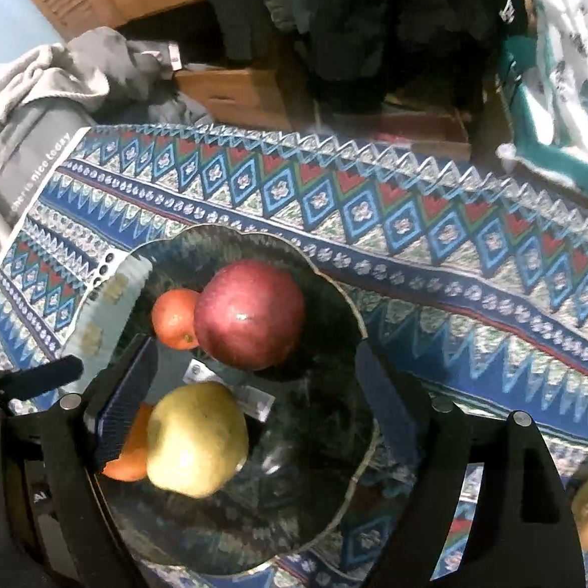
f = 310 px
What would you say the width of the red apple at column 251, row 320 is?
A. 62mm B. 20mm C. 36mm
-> A.
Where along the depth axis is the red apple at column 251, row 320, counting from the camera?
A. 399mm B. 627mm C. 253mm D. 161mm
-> D.
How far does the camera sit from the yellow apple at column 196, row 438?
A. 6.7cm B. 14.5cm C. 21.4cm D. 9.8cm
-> B.
